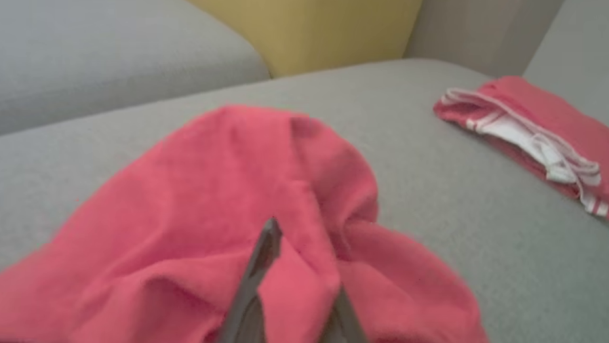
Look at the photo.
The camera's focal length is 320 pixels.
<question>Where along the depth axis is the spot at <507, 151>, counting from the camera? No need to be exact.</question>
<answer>Roughly 34 cm.</answer>
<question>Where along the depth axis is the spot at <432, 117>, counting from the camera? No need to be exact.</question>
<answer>Roughly 38 cm.</answer>
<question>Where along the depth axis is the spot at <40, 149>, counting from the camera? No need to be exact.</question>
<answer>Roughly 25 cm.</answer>
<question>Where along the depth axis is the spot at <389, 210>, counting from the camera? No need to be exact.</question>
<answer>Roughly 24 cm.</answer>
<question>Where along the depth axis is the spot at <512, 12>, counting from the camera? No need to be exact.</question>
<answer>Roughly 61 cm.</answer>
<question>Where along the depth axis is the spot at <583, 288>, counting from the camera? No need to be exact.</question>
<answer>Roughly 22 cm.</answer>
